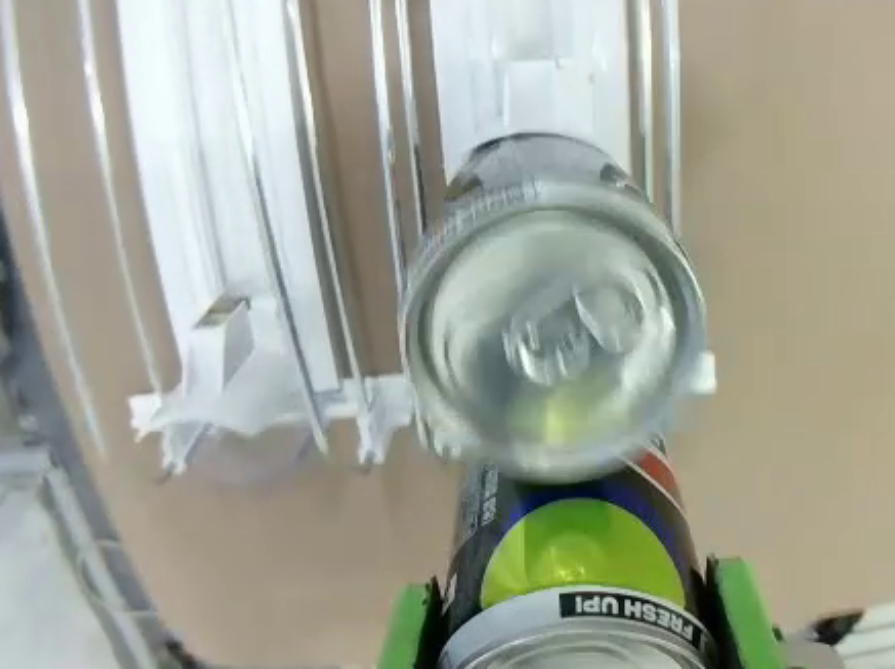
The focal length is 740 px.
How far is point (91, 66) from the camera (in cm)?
22.0
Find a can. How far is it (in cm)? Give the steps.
Pixel: (553, 316)
Endpoints: (422, 251), (692, 378)
Size in pixels = √((692 - 422)² + (378 - 251)²) = 298 px
Physical size ≈ 5.3 cm
Distance from the camera = focal length · physical size / size in pixels = 740 · 5.3 / 298 = 13.2 cm
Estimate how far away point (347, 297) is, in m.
0.271
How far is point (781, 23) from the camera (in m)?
0.231
